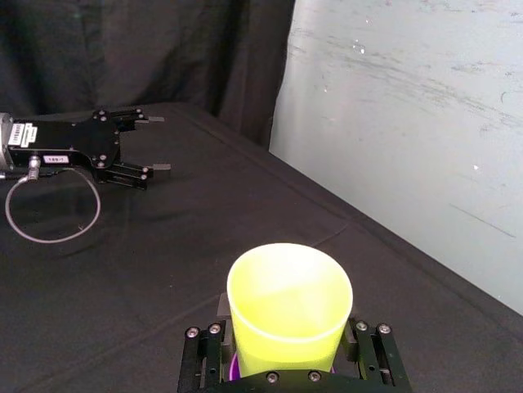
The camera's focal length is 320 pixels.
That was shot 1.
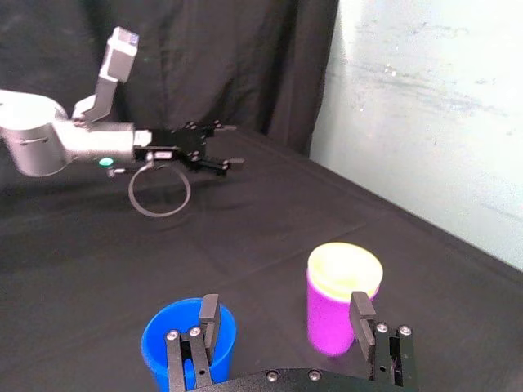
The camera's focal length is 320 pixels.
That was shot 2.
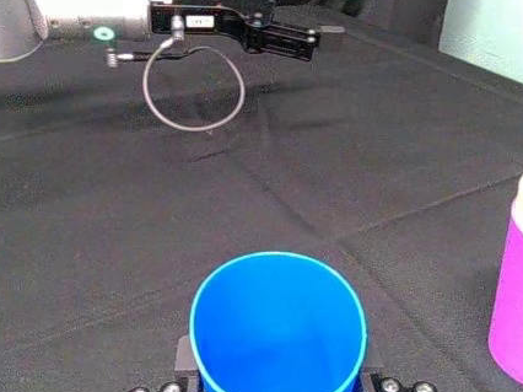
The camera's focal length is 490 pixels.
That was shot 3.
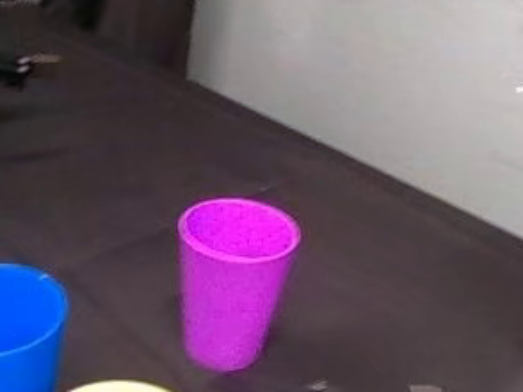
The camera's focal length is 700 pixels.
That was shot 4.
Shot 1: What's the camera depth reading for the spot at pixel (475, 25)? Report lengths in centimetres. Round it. It's roughly 54cm from the lens.
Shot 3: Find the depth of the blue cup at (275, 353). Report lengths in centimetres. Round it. 19cm.
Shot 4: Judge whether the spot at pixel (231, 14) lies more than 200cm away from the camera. Nope
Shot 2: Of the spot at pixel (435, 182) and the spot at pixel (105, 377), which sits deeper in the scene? The spot at pixel (435, 182), it's more distant.
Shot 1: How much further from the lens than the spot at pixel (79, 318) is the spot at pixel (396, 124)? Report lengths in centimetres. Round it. 40cm behind.
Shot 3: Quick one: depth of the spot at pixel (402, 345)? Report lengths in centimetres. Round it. Close to 25cm.
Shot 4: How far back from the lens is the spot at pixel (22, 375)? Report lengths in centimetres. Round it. Roughly 28cm.
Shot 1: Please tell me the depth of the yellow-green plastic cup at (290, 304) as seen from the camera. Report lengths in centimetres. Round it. Somewhere near 18cm.
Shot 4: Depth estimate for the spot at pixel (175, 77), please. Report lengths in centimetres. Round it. Looks like 82cm.
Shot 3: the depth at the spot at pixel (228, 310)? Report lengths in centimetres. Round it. Looks like 18cm.
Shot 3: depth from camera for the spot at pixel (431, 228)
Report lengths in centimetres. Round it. That's 33cm.
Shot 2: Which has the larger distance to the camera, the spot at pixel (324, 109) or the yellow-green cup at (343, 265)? The spot at pixel (324, 109) is more distant.
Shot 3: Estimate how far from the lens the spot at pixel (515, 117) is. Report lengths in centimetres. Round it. Maybe 47cm.
